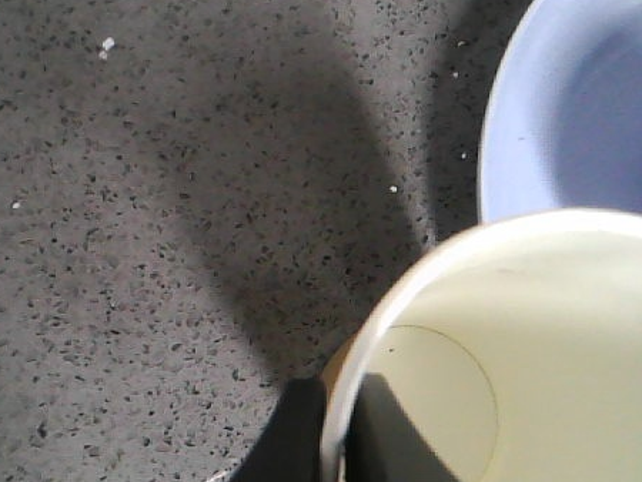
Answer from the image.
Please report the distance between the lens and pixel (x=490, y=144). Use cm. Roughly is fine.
23 cm
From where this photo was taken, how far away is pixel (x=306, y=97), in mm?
245 mm
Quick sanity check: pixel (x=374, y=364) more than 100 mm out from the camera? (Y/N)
Y
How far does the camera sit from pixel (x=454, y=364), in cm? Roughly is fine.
20 cm
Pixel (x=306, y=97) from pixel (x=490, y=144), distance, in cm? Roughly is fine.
7 cm
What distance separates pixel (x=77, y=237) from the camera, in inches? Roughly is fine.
9 in
